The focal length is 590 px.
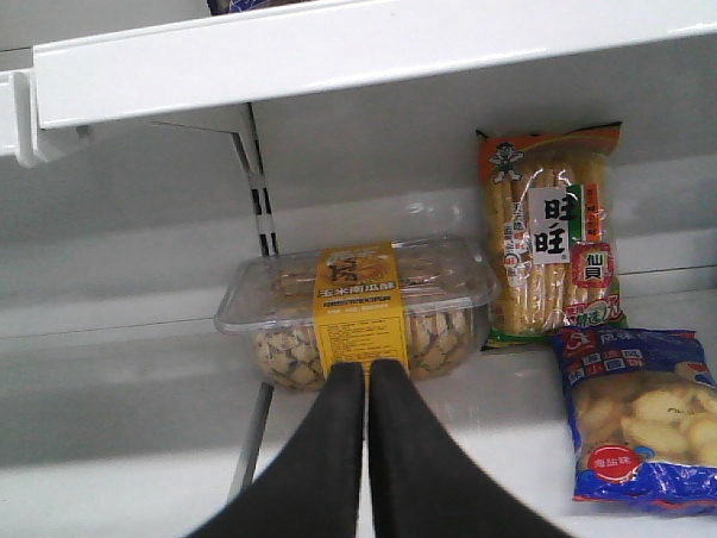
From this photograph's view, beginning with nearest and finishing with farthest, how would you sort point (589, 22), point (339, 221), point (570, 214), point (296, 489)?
1. point (296, 489)
2. point (589, 22)
3. point (570, 214)
4. point (339, 221)

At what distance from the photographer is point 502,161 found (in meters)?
0.54

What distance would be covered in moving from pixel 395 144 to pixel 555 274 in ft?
0.65

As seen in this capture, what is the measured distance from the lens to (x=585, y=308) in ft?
1.80

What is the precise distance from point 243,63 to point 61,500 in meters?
0.40

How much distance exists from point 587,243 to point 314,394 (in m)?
0.29

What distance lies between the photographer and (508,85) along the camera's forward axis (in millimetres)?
546

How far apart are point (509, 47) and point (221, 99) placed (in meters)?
0.10

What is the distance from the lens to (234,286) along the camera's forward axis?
566 millimetres

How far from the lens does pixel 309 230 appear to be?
61.7cm

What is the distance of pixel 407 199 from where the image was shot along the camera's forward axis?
0.60 metres

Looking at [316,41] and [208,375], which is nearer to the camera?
[316,41]

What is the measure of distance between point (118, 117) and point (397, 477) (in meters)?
0.19

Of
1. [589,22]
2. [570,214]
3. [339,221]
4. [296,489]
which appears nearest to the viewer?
[296,489]

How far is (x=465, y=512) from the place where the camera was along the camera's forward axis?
68 millimetres

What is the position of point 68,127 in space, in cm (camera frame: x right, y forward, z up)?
(-10.8, 22.0, 5.3)

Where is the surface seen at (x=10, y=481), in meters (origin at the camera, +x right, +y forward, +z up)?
(-0.280, 0.481, -0.171)

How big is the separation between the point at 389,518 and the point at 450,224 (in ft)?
1.79

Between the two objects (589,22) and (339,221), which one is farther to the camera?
(339,221)

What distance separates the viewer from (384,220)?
0.61 m

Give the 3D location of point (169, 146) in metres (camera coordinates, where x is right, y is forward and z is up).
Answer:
(-0.188, 0.585, 0.122)

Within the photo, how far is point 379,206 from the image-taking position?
23.71 inches

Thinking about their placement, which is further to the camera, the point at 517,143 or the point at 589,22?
the point at 517,143
